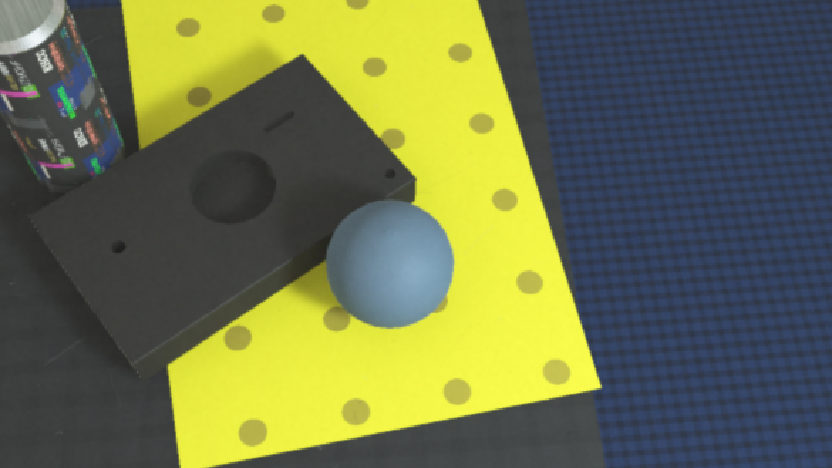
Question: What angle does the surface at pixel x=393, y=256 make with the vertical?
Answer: 68 degrees

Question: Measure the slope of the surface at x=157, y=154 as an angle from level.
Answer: 0 degrees

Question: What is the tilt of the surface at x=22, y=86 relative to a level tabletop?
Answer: 90 degrees

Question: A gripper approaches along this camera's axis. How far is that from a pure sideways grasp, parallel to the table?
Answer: 61 degrees

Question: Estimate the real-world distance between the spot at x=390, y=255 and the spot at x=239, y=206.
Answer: 5 inches

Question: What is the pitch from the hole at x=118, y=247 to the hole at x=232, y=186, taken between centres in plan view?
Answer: 3 inches

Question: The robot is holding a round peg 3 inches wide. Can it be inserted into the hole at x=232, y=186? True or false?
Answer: false

